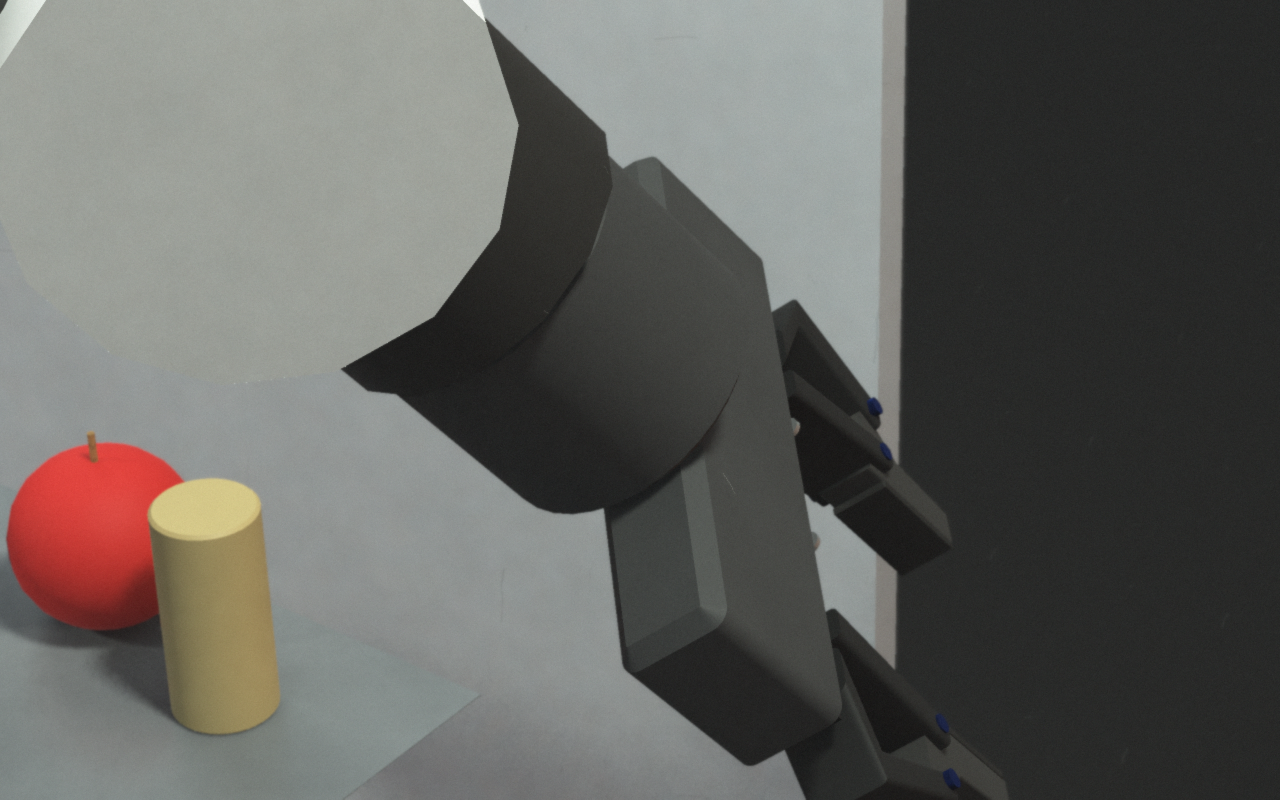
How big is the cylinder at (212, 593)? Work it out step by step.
Actual size ≈ 7.9 cm
Edges: (201, 479), (227, 733)
Size in the image = √((227 - 201)² + (733 - 479)²) = 255 px
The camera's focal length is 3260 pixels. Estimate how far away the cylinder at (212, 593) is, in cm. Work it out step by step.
Distance from the camera = focal length · actual size / size in the image = 3260 · 7.9 / 255 = 101.0 cm
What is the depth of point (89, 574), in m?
1.01
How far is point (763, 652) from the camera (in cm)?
63.9
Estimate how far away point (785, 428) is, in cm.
70.7
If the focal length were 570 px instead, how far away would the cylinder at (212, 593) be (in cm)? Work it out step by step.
Distance from the camera = focal length · actual size / size in the image = 570 · 7.9 / 255 = 17.7 cm
